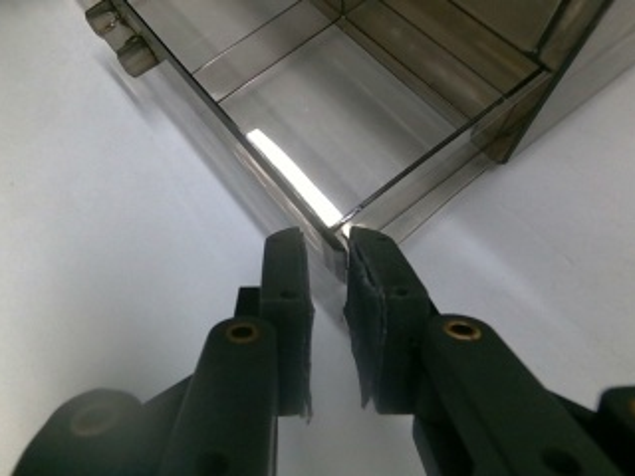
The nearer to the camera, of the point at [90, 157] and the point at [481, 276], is the point at [481, 276].
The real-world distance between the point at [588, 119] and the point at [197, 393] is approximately 5.8 inches.
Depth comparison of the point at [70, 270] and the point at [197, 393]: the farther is the point at [70, 270].
